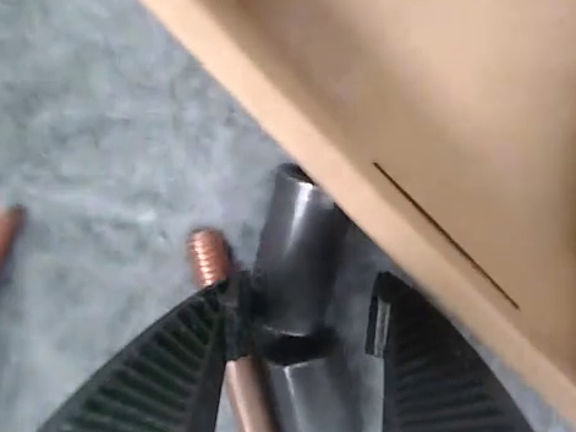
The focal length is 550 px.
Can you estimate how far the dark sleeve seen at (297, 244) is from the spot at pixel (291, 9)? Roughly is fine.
6 centimetres
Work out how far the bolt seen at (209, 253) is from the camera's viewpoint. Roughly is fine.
14 centimetres
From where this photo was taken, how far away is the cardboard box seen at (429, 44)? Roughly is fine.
14 centimetres
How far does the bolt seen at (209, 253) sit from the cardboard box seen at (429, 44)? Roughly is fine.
8 centimetres
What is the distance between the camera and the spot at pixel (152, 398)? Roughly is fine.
9 centimetres
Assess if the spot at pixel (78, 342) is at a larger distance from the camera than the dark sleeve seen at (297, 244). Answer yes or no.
yes
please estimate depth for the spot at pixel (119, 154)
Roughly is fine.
15 centimetres
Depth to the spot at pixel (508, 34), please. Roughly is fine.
13 centimetres
